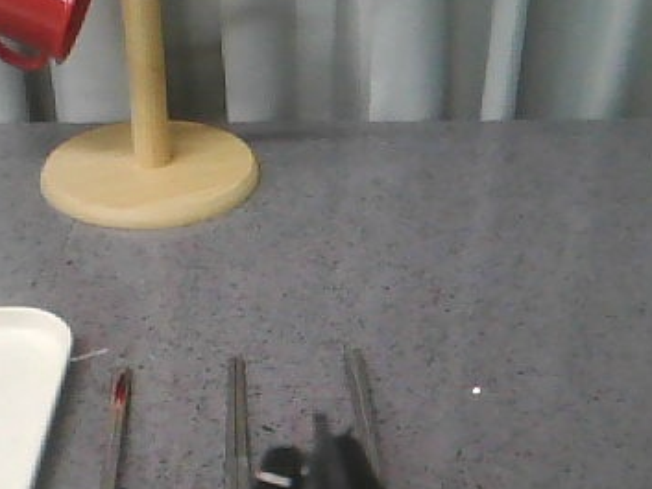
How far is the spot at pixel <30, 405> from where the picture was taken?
42.8 cm
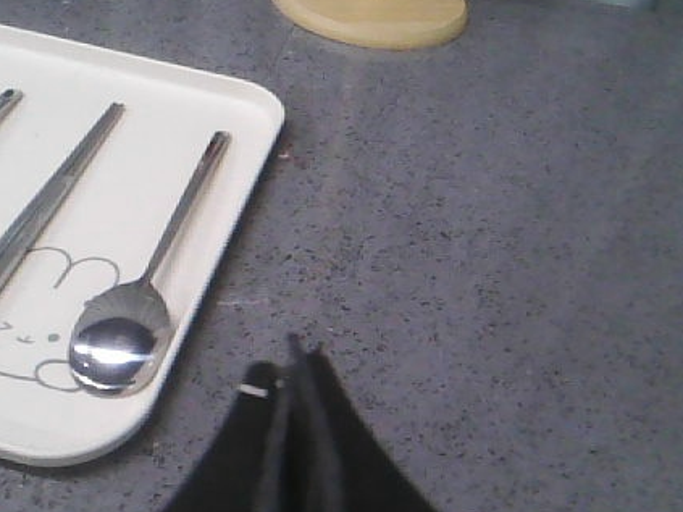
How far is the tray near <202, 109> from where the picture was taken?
44.7 cm
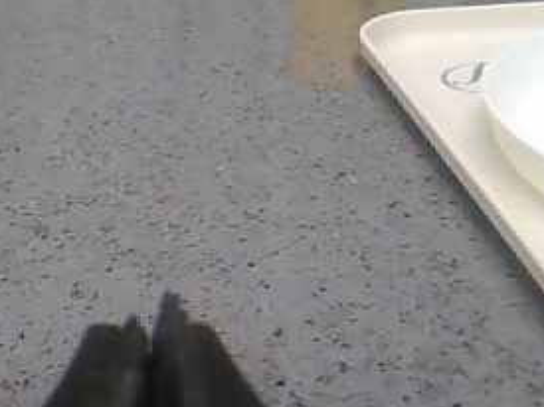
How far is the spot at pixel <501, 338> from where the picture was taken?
25.7 cm
